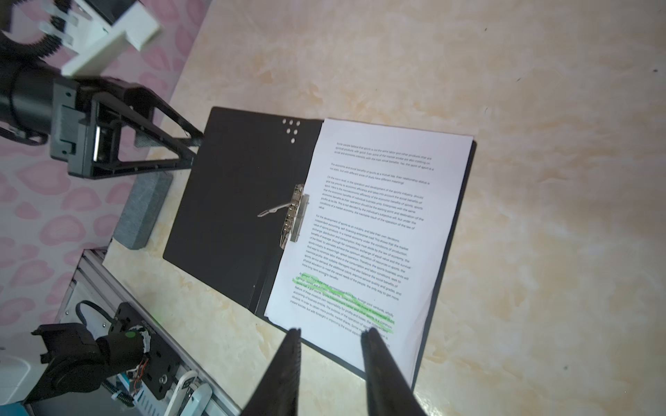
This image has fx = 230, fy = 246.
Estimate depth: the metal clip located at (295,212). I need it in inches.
approximately 14.3 in
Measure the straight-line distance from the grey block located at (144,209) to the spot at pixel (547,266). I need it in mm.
approximately 645 mm
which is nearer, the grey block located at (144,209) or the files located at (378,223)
the files
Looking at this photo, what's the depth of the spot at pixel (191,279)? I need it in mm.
approximately 427 mm
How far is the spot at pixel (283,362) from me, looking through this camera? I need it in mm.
approximately 74 mm
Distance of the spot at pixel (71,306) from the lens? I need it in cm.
approximately 54.8 cm
